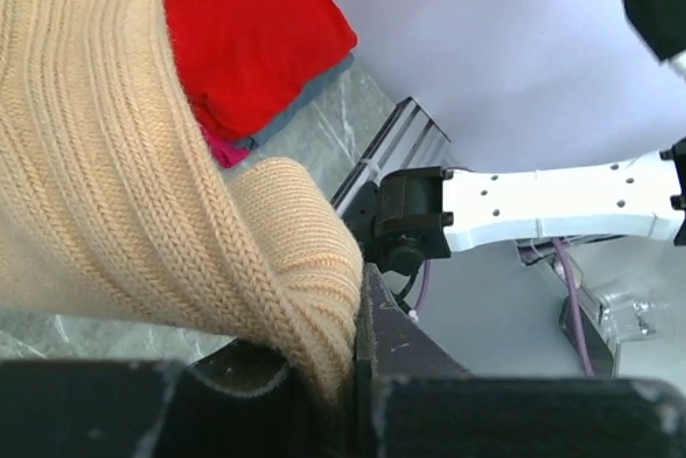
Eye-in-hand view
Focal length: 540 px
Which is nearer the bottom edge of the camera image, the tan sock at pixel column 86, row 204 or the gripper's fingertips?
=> The gripper's fingertips
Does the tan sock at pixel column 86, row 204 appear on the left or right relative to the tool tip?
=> Left
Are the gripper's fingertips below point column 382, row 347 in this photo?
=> No
